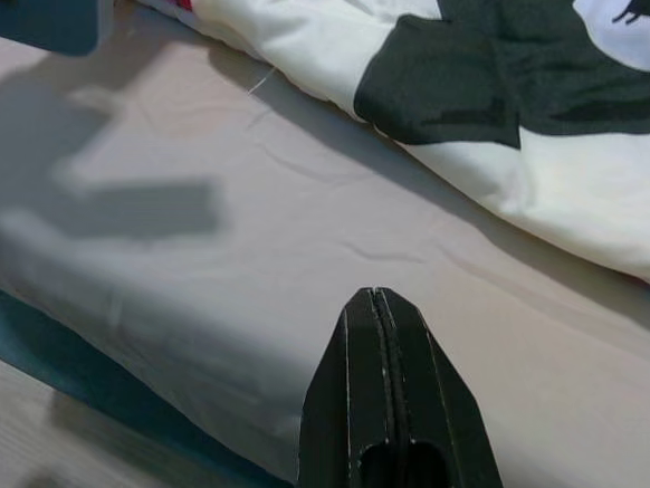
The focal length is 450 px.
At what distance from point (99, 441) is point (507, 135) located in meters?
0.569

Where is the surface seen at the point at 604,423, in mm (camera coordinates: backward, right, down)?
(-145, 92, 59)

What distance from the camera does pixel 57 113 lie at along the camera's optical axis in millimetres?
220

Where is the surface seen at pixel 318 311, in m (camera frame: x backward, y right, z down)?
(-0.173, -0.002, 0.026)

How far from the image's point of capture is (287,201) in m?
0.195

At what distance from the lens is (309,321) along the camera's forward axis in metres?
0.171

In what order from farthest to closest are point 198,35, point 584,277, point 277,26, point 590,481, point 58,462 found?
point 58,462 → point 198,35 → point 277,26 → point 584,277 → point 590,481

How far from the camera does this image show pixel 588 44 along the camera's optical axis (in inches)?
7.08

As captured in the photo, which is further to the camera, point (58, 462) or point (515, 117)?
point (58, 462)

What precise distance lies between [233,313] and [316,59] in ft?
0.366

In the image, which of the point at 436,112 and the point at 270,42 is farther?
the point at 270,42

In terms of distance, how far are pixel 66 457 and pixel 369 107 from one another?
0.569 meters

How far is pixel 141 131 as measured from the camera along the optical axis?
0.705 ft

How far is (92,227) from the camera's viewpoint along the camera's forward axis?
19.4 centimetres

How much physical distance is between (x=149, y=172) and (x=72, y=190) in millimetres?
34

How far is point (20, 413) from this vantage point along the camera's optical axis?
56.1 cm

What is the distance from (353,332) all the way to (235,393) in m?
0.115

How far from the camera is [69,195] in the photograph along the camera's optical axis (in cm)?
20.0

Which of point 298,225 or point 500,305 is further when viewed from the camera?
point 298,225

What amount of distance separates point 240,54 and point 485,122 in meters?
0.132

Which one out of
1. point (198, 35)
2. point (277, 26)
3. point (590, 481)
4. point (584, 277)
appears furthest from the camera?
point (198, 35)

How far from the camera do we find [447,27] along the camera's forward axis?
188mm

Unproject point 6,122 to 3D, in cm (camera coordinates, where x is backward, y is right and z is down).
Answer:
(-21.7, -15.1, -5.8)
